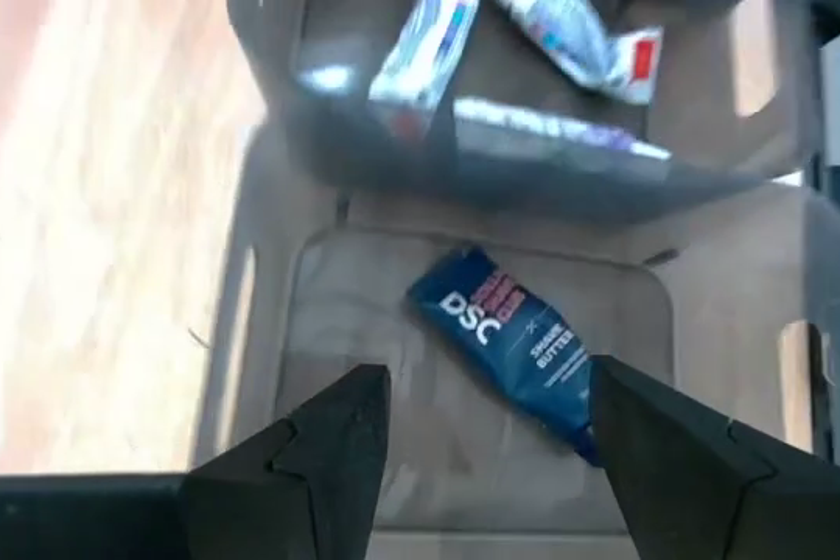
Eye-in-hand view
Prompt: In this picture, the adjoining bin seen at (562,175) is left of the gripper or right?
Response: Right.

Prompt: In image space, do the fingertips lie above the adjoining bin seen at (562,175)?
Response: No.

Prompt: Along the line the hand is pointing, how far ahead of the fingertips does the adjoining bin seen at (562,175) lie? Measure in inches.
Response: 3.0 in.

